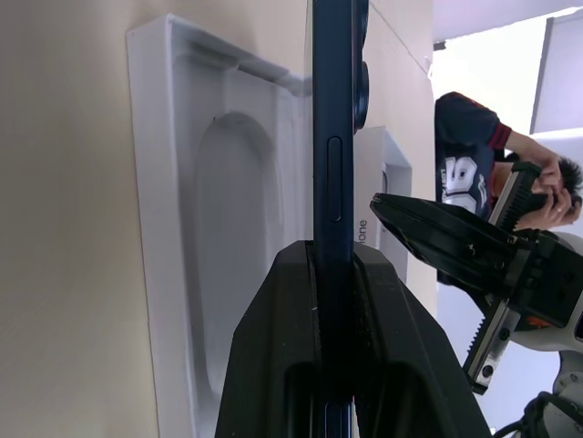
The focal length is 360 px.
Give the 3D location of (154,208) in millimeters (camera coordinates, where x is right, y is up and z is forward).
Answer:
(-47, 4, 122)

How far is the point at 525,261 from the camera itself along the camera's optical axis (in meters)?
0.170

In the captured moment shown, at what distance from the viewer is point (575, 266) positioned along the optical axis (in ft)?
0.563

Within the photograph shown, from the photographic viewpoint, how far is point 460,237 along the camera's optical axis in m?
0.174

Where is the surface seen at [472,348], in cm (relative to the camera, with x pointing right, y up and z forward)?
(9.2, -6.5, 18.2)

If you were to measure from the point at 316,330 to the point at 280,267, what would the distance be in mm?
20

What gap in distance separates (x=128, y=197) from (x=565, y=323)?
20.1cm

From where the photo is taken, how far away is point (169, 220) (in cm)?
12.0

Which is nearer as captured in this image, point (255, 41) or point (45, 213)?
point (45, 213)

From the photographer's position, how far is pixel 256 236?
17.4cm

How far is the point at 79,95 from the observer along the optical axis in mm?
105

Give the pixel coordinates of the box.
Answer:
(183, 227)

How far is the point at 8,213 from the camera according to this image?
90 mm

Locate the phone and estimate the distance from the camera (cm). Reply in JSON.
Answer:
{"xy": [332, 137], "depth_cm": 7.8}

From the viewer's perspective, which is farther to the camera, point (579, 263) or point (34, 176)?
point (579, 263)

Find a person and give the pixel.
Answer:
(468, 137)

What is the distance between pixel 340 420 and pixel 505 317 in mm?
136

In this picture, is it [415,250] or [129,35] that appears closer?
[129,35]

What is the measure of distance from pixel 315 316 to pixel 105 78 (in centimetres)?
10.1

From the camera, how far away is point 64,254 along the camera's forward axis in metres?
0.103
